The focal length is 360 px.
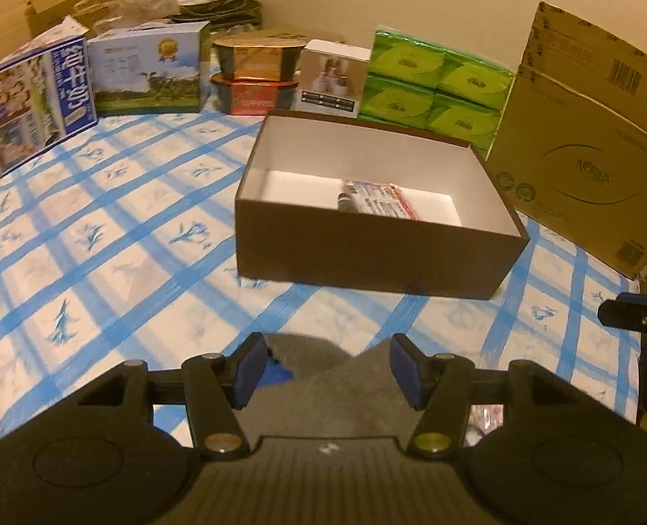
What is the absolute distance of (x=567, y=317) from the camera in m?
0.451

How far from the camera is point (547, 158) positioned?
1.764ft

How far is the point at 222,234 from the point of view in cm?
47.8

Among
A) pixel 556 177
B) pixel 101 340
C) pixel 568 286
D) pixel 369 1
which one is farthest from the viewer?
pixel 369 1

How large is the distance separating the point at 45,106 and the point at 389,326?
780 mm

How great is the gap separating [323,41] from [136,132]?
0.438 m

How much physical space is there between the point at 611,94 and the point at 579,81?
0.061 metres

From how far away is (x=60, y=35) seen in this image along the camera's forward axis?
561mm

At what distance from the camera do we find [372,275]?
41.9 centimetres

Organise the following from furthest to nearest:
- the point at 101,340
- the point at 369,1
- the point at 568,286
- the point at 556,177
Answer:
the point at 369,1, the point at 556,177, the point at 568,286, the point at 101,340

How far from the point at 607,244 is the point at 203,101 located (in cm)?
93.4

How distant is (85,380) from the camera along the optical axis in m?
0.300

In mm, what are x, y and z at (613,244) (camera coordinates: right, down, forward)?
(560, -30, 524)

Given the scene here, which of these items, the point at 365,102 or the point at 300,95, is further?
the point at 300,95

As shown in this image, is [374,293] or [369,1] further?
[369,1]

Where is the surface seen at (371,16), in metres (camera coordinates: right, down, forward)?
(0.169, -0.874, 1.047)

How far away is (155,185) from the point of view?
0.534 m

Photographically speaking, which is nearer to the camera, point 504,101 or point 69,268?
point 69,268

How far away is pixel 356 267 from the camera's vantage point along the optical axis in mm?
410

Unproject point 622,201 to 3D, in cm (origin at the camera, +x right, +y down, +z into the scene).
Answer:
(54.0, -10.6, 47.3)

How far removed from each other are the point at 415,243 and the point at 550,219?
40.9 centimetres

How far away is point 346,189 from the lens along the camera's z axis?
0.560 metres

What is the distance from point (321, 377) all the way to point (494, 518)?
0.278 meters
